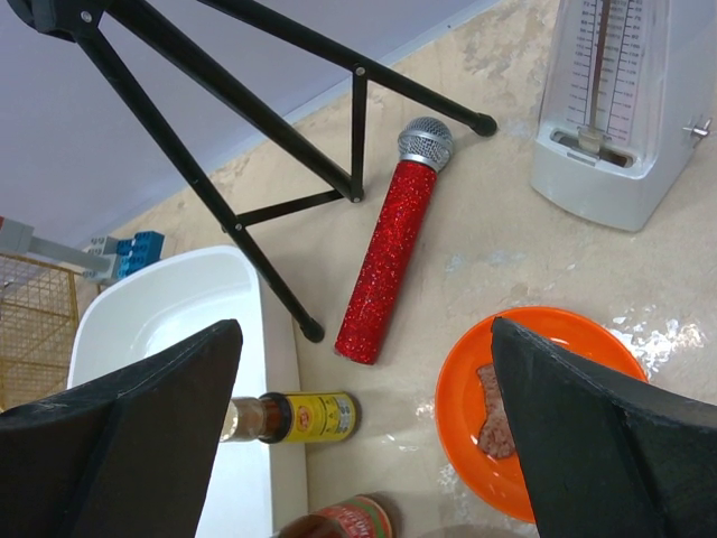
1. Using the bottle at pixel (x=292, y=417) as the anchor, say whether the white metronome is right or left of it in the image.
right
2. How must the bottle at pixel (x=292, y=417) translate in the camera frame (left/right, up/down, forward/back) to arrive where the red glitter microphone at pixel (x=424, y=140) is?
right by 102 mm, up by 219 mm and forward by 72 mm
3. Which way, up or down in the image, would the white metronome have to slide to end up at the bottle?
down
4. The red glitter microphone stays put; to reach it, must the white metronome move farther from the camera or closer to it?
farther
